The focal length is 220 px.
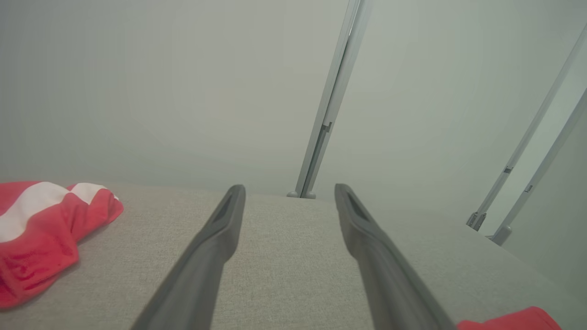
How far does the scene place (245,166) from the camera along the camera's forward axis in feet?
2.28

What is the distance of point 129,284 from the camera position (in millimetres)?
207

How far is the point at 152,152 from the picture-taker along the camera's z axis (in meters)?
0.60

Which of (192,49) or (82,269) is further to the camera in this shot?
(192,49)

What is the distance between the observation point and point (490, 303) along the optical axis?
1.018 feet

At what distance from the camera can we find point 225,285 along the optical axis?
23.2 centimetres

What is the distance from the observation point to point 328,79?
657mm

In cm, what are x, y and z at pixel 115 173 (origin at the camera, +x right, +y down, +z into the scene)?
(-47.8, -0.6, 59.0)

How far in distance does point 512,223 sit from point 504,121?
17.71 inches

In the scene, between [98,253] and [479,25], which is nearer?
[98,253]

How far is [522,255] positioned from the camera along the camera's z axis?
0.89m

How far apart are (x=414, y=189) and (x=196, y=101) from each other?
0.87 metres

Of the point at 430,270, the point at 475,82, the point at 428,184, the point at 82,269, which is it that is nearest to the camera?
the point at 82,269

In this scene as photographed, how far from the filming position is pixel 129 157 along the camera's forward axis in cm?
58.6

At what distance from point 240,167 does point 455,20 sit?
815 mm

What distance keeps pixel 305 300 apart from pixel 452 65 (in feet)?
2.91

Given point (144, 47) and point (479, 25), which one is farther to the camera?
point (479, 25)

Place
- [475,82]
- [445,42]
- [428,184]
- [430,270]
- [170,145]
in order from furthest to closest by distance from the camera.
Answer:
[428,184] → [475,82] → [445,42] → [170,145] → [430,270]

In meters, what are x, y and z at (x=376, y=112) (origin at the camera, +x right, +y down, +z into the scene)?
(0.278, -0.211, 0.748)

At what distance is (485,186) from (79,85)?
4.982 ft

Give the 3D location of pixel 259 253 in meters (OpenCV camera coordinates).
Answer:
(-0.043, 0.100, 0.286)

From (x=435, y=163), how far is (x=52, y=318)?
1075mm

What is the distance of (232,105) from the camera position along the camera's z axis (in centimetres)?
61.0
